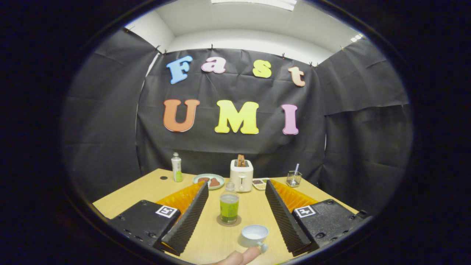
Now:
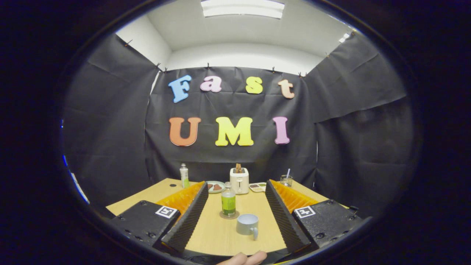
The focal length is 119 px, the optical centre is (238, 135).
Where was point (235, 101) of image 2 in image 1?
[240, 84]
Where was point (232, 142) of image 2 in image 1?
[234, 130]
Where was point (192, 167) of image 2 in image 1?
[186, 157]
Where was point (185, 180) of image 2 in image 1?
[177, 173]
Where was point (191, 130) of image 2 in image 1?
[188, 114]
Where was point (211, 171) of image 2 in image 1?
[208, 162]
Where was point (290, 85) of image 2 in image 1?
[301, 73]
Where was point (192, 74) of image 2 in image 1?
[194, 55]
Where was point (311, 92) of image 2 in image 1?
[322, 82]
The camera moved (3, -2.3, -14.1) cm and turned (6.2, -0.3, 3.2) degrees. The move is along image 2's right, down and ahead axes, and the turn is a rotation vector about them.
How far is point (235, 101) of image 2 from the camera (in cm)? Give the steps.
In image 1: (240, 84)
Lens distortion: too large to triangulate
Depth by eye ≈ 113.9 cm
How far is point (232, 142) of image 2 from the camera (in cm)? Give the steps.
In image 1: (234, 130)
Lens distortion: small
With the camera's turn undone = (234, 130) rotated by (-6.2, 0.3, -3.2) degrees = (235, 143)
Disparity in x = 235 - 232 = 3 px, too small to triangulate
Depth by eye ≈ 106.1 cm
